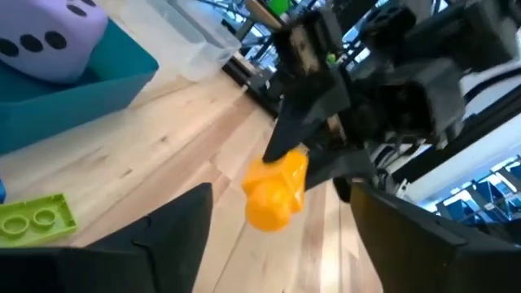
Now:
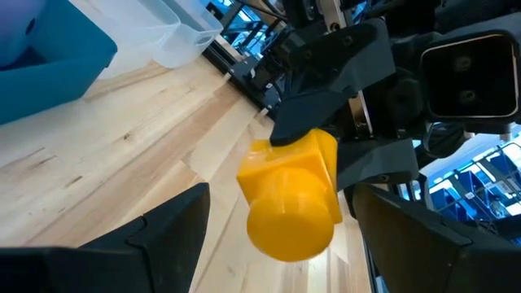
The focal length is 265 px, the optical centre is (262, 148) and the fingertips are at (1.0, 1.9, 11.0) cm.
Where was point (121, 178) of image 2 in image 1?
[162, 173]
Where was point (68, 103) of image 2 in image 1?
[118, 111]
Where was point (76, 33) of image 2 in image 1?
[126, 55]
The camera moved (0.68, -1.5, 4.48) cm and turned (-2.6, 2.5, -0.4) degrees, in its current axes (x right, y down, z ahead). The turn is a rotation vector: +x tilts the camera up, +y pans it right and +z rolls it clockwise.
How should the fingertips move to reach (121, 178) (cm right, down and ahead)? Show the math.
In image 1: (162, 173)
Lens distortion: small
Corrected for the turn = (162, 173) rotated by (2.6, -2.5, 0.4) degrees = (149, 160)
Shift in x = 149 − 121 = 28 px
Pixels from centre = 149 − 262 = -113 px
Depth = (focal length × move right − pixels from centre × move ahead) ÷ shift = (265 × 0.68 − (-113) × 4.48) ÷ 28 = (180.2 − (-506.24)) ÷ 28 = 686.44 ÷ 28 = 24.5 cm
Right of the camera = (x − centre x) × depth ÷ focal length = (121 − 262) × 24.5 ÷ 265 = -13.0 cm
Down from the camera = (y − centre y) × depth ÷ focal length = (178 − 148) × 24.5 ÷ 265 = 2.8 cm
Offset = (right, down, depth) − fingertips = (-13.0, 2.8, 24.5) − (1.0, 1.9, 11.0) = (-14.0, 0.9, 13.5) cm
Between the fingers? no
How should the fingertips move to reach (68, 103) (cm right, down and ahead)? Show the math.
In image 1: (118, 111)
Lens distortion: small
Corrected for the turn = (118, 111) rotated by (2.6, -2.5, 0.4) degrees = (102, 96)
Shift in x = 102 − 68 = 34 px
Pixels from centre = 102 − 262 = -160 px
Depth = (focal length × move right − pixels from centre × move ahead) ÷ shift = (265 × 0.68 − (-160) × 4.48) ÷ 34 = (180.2 − (-716.8)) ÷ 34 = 897 ÷ 34 = 26.4 cm
Right of the camera ≈ -19.6 cm
Down from the camera ≈ -4.6 cm
Offset = (right, down, depth) − fingertips = (-19.6, -4.6, 26.4) − (1.0, 1.9, 11.0) = (-20.6, -6.5, 15.4) cm
Between the fingers? no
